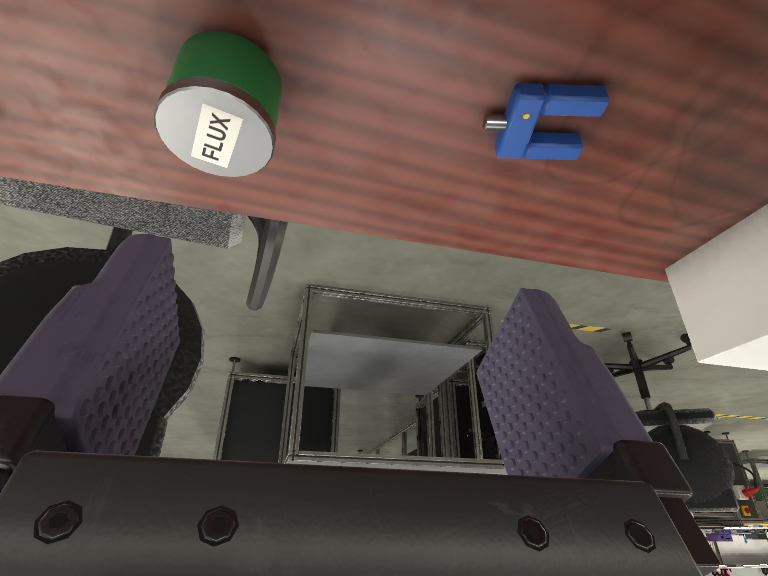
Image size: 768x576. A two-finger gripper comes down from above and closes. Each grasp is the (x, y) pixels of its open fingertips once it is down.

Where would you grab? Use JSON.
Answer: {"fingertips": [[520, 160], [556, 68]]}

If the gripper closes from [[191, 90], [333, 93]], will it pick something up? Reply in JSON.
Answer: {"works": false, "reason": "finger_hits_object"}

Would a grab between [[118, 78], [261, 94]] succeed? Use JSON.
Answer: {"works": false, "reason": "finger_hits_object"}

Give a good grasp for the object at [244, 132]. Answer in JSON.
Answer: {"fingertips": [[145, 67], [296, 127]]}

